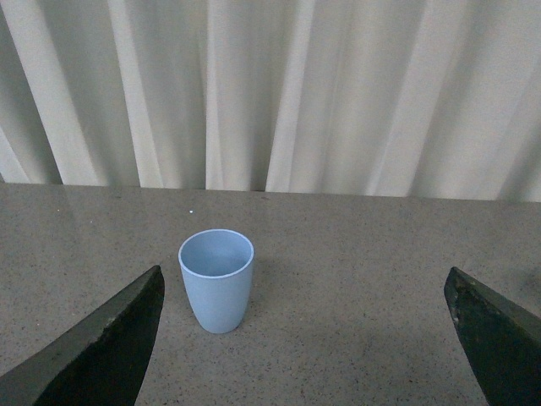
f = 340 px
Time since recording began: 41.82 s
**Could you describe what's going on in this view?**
A plain light blue cup stands on a speckled grey-brown surface, with a pale curtain hanging behind it. Two dark gripper fingers reach in from the lower left and right edges, and they aren't holding anything.

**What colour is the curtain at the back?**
The curtain is a pale grey or off-white.

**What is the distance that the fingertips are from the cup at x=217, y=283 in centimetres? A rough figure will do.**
24 cm

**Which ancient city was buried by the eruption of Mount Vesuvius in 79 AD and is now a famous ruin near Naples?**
Pompeii

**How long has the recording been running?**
The recording has been running for 41.82 s.

